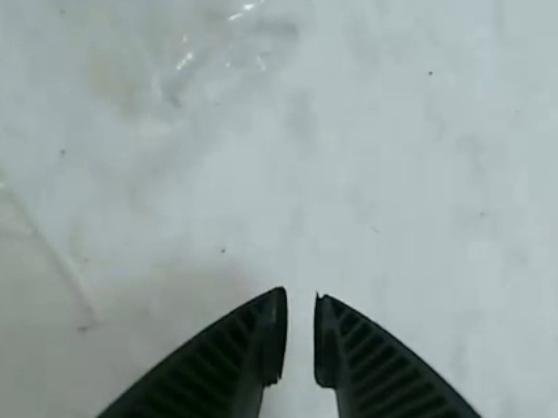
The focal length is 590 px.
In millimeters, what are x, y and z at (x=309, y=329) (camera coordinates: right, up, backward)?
(8, -32, -156)

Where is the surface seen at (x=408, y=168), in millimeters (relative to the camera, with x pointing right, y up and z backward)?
(36, 12, -165)

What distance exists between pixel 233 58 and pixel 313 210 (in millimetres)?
47

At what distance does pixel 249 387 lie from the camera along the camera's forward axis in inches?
4.22

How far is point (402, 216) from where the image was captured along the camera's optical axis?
0.16m

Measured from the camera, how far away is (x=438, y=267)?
161mm

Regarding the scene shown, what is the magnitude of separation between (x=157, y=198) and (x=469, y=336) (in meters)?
0.09

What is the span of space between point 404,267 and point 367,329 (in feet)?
0.15

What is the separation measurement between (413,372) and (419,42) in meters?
0.10

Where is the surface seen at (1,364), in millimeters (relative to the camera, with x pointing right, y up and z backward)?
(-68, -38, -150)

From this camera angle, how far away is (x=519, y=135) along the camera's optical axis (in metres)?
0.17

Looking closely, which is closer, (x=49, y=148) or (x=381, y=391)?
(x=381, y=391)

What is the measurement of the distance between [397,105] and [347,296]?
56mm

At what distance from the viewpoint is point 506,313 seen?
0.522 ft

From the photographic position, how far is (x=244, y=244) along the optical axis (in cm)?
15.9

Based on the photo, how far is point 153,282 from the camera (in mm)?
156

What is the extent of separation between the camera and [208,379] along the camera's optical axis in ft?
0.35

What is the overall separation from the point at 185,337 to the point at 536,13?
0.14m

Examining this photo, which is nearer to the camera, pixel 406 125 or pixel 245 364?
pixel 245 364

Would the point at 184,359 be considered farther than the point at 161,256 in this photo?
No

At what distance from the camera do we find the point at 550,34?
0.17m
